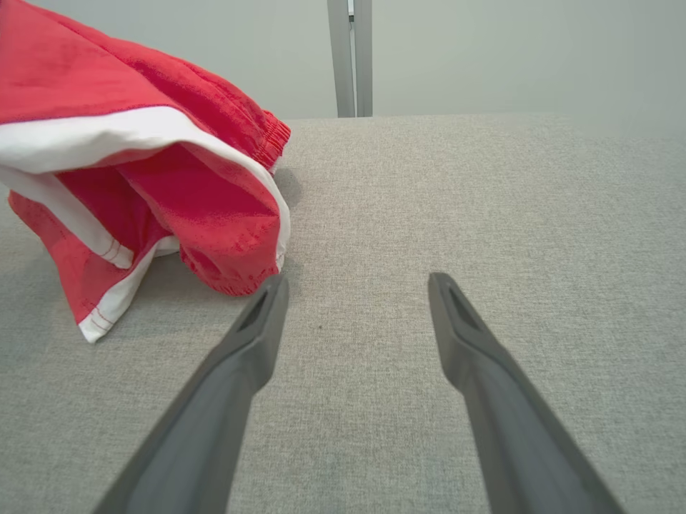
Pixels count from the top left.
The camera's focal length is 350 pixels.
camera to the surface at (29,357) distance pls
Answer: 0.219 m
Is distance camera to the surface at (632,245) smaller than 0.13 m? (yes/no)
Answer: no
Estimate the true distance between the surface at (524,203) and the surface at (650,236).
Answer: 0.090 m
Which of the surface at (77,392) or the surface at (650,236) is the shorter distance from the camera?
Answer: the surface at (77,392)
